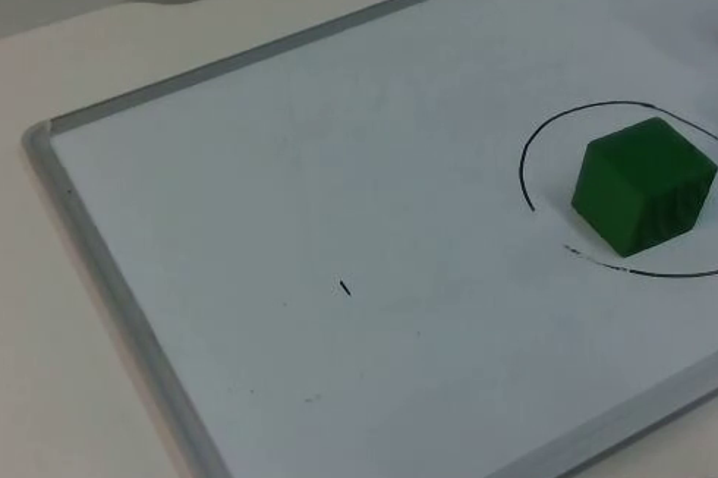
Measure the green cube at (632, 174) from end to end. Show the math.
Real span ≈ 7.4 cm
Endpoints: (598, 140), (688, 230)
Span in the image = sqrt((688 - 598)^2 + (230 - 140)^2) = 127 px
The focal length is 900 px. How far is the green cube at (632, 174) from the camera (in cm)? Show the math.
Depth = focal length * real span / span in the image = 900 * 7.4 / 127 = 52.4 cm
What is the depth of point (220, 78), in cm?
64.3
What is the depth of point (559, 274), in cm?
50.6
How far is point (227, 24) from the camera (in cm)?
69.5
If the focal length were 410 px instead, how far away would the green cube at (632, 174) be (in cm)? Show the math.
Depth = focal length * real span / span in the image = 410 * 7.4 / 127 = 23.9 cm
